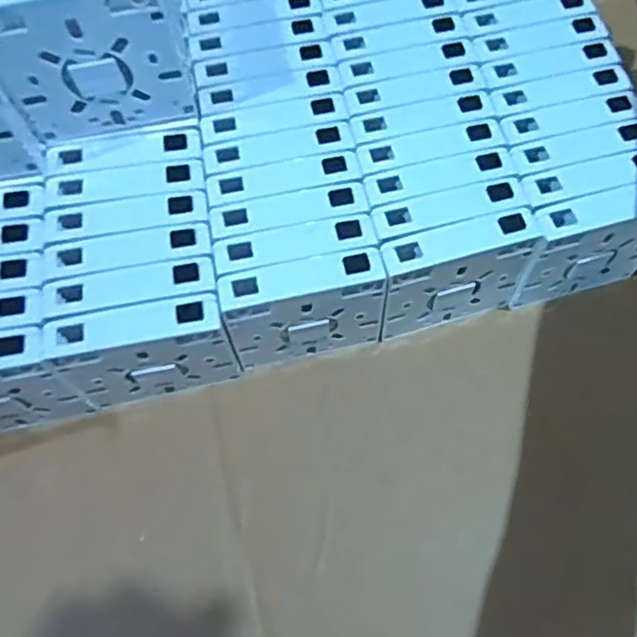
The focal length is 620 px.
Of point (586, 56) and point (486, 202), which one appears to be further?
point (586, 56)

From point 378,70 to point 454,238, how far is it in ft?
0.41

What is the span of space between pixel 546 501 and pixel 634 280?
0.16 m

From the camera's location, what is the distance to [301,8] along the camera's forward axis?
1.298 feet

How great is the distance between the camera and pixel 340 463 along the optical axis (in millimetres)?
363

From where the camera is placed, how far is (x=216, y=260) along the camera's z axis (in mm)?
325

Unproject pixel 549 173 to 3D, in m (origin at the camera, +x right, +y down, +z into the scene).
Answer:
(0.129, -0.081, 0.341)

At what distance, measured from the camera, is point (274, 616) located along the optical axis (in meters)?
0.34

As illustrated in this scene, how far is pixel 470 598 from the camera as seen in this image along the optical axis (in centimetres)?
32.9

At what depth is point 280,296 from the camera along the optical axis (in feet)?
1.05

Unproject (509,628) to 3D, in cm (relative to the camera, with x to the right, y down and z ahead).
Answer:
(9.9, 15.9, 32.0)

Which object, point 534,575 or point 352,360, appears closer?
point 534,575

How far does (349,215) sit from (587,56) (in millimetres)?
188

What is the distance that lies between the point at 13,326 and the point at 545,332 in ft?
1.00

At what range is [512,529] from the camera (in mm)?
343

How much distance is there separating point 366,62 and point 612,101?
14.9cm

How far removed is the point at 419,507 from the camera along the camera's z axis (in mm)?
353

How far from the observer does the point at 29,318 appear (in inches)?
12.35

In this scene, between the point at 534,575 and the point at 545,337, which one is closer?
the point at 534,575

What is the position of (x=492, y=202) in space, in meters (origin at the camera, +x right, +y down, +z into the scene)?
(0.095, -0.063, 0.334)

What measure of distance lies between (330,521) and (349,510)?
0.01m
